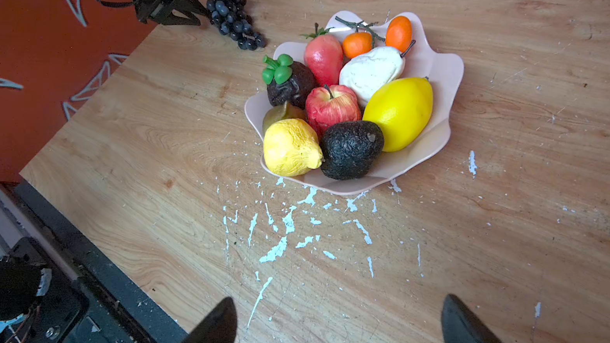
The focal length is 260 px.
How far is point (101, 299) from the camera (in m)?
0.342
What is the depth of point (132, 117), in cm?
48.9
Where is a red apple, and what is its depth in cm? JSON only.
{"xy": [331, 105], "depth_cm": 29.1}
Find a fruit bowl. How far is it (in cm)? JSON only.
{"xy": [440, 66], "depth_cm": 30.3}
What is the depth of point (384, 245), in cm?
28.2
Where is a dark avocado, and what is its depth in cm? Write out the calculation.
Pixel: (352, 143)
Endpoints: (322, 150), (381, 149)
Size in the image = √((381 − 322)² + (150 − 149)²) = 59 px
True size ≈ 5.7 cm
Depth = focal length × true size ÷ size in the image = 260 × 5.7 ÷ 59 = 25.1 cm
